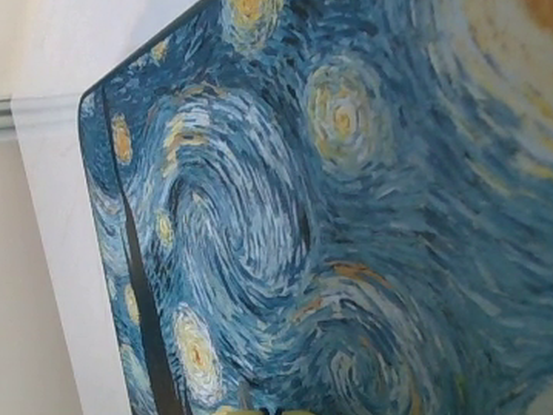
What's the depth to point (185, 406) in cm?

13.6 centimeters.

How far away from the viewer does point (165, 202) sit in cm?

13.5 centimeters.

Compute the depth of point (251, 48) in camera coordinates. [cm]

10.1 centimeters.

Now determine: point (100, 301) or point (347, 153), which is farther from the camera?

Point (100, 301).

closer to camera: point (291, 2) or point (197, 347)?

Point (291, 2).

